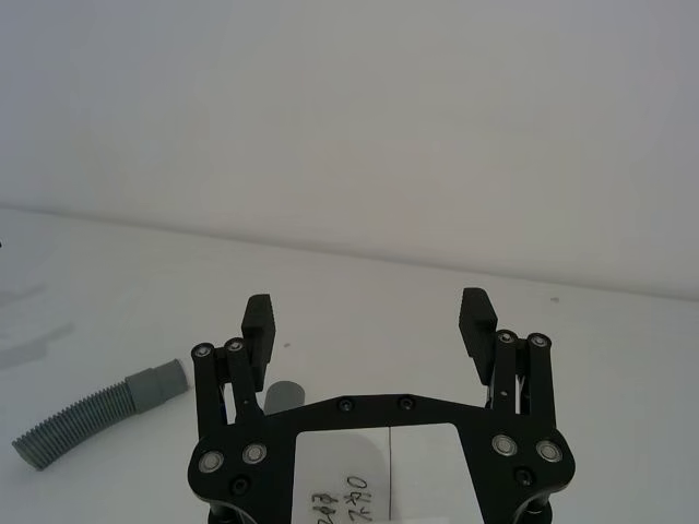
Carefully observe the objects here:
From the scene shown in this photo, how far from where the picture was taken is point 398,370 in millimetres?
337

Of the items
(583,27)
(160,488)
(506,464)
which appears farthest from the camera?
(583,27)

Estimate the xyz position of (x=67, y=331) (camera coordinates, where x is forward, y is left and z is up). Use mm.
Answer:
(350, 234, -57)

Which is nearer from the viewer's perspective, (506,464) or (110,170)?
(506,464)

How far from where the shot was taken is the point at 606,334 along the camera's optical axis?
15.14 inches

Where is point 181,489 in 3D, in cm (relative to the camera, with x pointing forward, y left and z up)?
(24.9, 9.9, -13.4)

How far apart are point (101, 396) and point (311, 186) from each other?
0.27m

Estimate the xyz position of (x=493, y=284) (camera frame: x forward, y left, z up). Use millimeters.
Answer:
(445, -147, -23)

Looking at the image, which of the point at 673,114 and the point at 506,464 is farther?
the point at 673,114

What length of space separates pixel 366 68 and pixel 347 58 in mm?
19

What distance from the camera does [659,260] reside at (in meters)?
0.42

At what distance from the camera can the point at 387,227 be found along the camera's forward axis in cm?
46.2

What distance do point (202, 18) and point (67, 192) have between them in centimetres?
28.3

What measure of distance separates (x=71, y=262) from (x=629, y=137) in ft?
1.77

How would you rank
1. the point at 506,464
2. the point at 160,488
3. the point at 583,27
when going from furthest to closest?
the point at 583,27 > the point at 160,488 > the point at 506,464

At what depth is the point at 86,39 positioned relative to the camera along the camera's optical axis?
41.9cm

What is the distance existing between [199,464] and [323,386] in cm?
21.9

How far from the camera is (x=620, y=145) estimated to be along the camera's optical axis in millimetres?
369

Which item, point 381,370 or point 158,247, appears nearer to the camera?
point 381,370

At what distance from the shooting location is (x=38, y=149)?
491mm

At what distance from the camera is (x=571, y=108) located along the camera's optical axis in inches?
14.26

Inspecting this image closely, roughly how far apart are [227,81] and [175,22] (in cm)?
6.7

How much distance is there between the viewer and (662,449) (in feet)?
0.96
